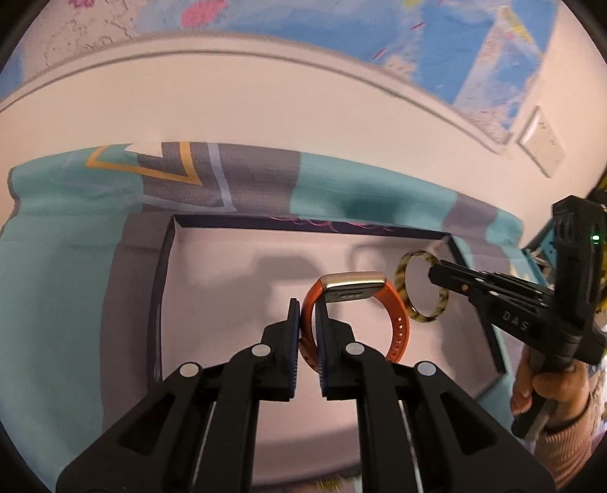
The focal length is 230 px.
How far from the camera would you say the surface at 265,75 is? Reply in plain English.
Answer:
The camera sees the surface at 265,75 at a depth of 16.4 centimetres.
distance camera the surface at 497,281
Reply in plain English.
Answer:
In camera coordinates, the surface at 497,281 has a depth of 15.9 centimetres.
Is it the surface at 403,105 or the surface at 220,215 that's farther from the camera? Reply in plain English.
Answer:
Between the surface at 220,215 and the surface at 403,105, the one that lies farther from the camera is the surface at 403,105.
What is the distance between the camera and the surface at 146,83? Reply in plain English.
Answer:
The surface at 146,83 appears at a camera distance of 13.7 centimetres.
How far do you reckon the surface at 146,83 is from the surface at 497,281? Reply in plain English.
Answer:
From the surface at 146,83 to the surface at 497,281 it is 37.1 centimetres.
